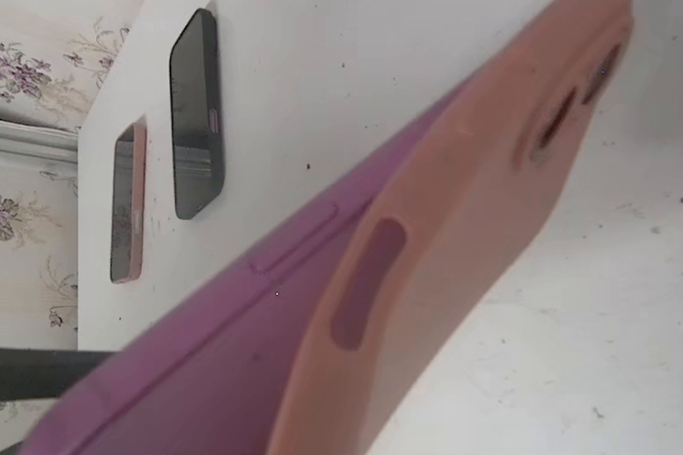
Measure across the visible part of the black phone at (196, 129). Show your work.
Physical span ≈ 15.4 cm
Opposite edges: (191, 17), (200, 210)
Span in pixels = sqrt((200 - 191)^2 + (210 - 17)^2) = 193 px
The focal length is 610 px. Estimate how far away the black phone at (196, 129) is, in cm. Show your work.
Distance = focal length * physical span / span in pixels = 610 * 15.4 / 193 = 48.7 cm
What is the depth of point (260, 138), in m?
0.407
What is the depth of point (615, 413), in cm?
18.9
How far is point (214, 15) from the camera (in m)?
0.490
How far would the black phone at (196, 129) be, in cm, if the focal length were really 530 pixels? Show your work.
Distance = focal length * physical span / span in pixels = 530 * 15.4 / 193 = 42.3 cm
